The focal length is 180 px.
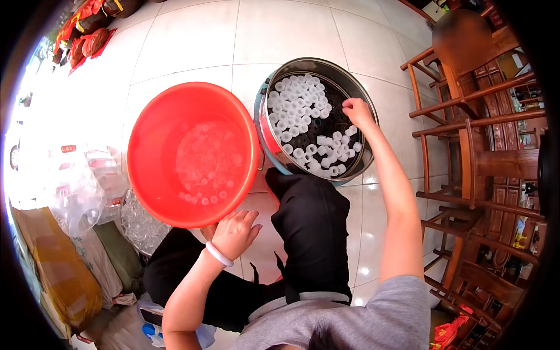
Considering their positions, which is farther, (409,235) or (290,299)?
(290,299)

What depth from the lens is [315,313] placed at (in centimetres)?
20.1

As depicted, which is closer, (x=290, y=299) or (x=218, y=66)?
(x=290, y=299)

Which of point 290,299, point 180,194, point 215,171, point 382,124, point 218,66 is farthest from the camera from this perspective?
point 382,124

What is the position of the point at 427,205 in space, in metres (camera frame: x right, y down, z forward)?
(0.988, 0.200, 0.867)

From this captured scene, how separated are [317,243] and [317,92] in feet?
1.26

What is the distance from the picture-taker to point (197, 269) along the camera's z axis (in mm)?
257

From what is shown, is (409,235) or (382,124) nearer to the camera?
(409,235)

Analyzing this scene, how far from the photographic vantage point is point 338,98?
48.2 cm

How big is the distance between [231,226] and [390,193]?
308 mm

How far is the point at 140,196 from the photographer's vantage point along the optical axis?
0.35m

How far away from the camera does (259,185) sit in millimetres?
737

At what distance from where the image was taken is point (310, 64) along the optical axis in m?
0.46

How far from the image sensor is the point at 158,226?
55.0 cm

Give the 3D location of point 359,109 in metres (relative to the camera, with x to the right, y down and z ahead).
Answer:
(0.188, -0.153, 0.367)

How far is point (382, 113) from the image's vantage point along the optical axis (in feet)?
2.56

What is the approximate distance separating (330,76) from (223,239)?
19.59 inches

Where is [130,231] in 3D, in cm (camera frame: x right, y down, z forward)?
(-59.8, 22.7, 51.1)

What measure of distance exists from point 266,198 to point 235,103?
0.46 m

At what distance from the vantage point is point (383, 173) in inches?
12.63

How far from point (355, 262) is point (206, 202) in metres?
0.77

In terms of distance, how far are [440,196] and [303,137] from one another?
87.5 cm

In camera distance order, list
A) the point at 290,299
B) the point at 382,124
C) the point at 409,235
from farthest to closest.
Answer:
the point at 382,124, the point at 290,299, the point at 409,235
